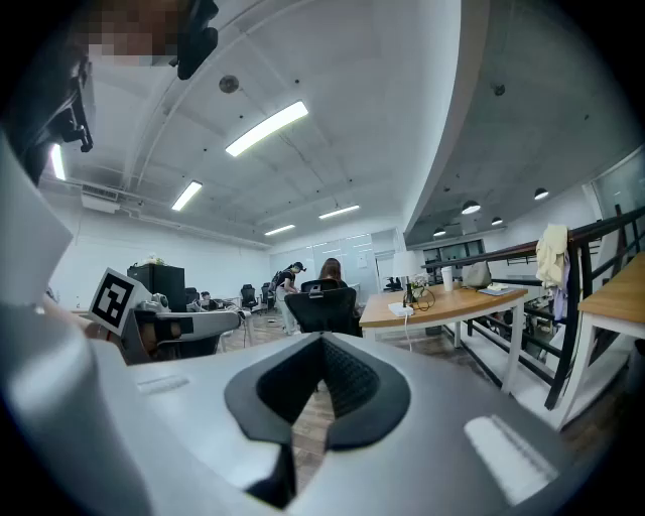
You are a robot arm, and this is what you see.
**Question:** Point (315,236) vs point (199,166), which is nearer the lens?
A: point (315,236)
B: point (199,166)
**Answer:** B

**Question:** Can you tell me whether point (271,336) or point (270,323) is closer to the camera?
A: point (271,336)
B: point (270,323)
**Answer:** A

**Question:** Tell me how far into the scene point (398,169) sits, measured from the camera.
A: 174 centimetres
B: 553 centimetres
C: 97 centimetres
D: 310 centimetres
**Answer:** D

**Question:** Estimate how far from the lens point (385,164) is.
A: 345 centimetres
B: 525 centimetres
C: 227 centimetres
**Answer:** A

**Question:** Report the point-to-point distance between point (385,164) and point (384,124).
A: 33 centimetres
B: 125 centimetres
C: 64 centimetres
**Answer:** B

